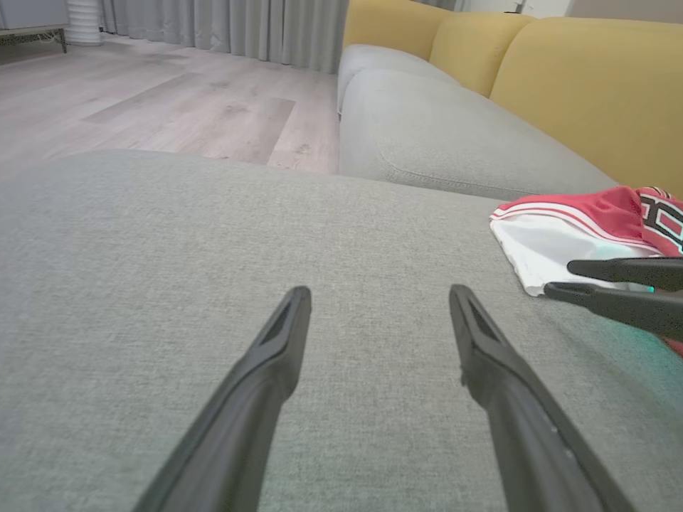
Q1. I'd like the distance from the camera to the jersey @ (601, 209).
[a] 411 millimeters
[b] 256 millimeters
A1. [b] 256 millimeters

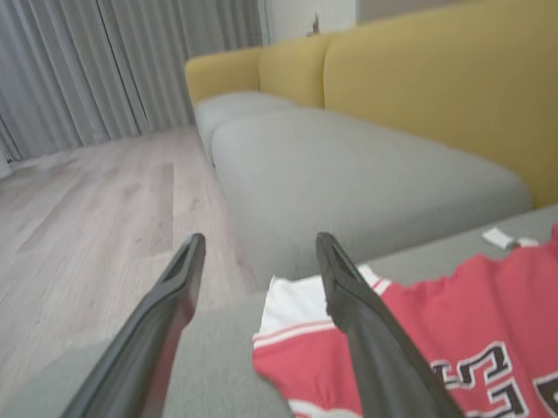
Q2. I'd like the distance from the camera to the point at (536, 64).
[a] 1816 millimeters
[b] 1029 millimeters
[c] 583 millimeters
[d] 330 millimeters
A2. [c] 583 millimeters

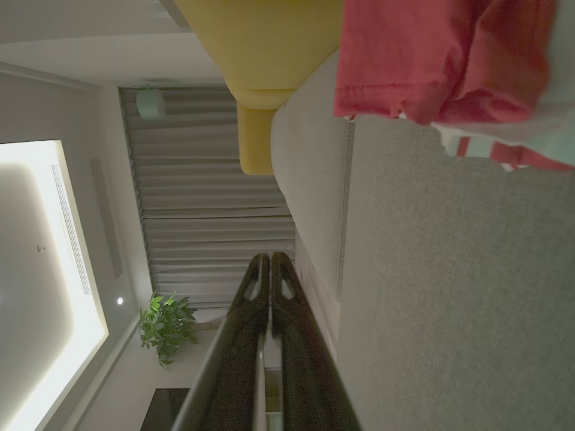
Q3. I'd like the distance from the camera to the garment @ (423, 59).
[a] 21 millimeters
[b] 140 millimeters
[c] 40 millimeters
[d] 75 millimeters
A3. [b] 140 millimeters

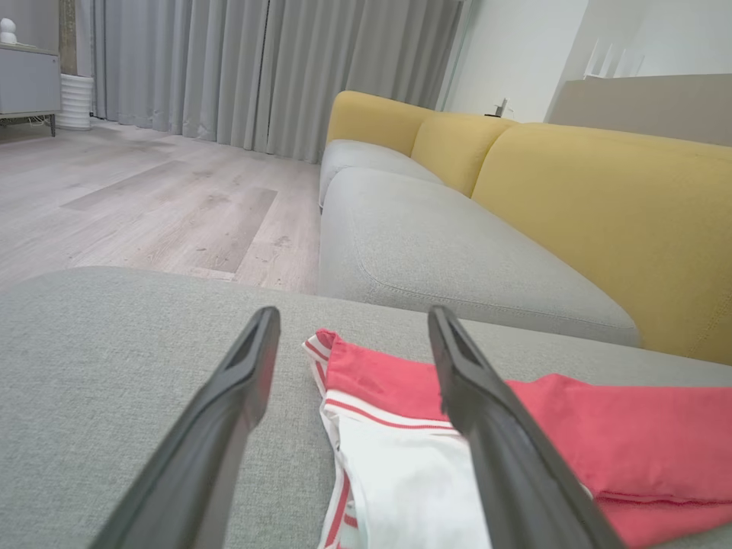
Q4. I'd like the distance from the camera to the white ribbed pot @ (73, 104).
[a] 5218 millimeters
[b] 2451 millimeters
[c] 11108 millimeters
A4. [b] 2451 millimeters

